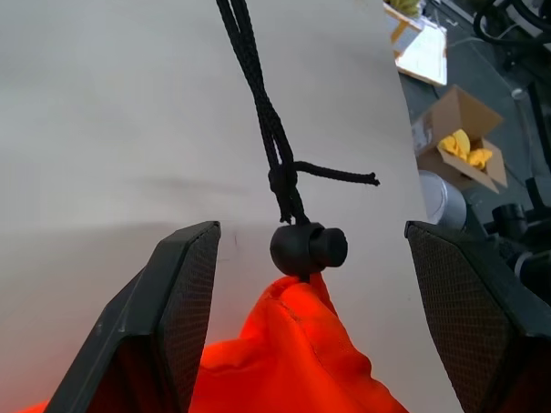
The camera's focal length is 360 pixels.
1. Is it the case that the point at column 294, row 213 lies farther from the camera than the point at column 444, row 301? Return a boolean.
true
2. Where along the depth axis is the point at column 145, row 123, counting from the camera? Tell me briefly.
Roughly 14.2 centimeters.
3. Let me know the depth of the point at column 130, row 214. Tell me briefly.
Somewhere near 12.5 centimeters.
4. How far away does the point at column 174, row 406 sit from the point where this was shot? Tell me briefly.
Roughly 6.7 centimeters from the viewpoint.
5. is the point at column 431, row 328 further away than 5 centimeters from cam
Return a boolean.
true
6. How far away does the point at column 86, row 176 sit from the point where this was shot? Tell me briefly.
Close to 12.3 centimeters.
